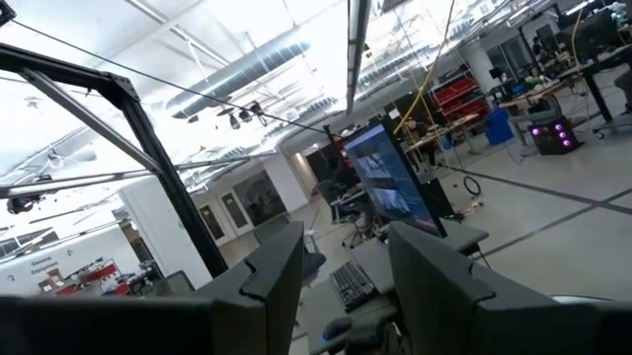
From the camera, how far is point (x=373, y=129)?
~1.078 meters
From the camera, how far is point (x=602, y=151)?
~3.703 meters
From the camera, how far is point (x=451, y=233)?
~1.293 meters
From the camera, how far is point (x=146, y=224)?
~3.758 meters
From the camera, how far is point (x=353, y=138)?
~1.361 meters
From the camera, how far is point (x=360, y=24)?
~2.682 meters
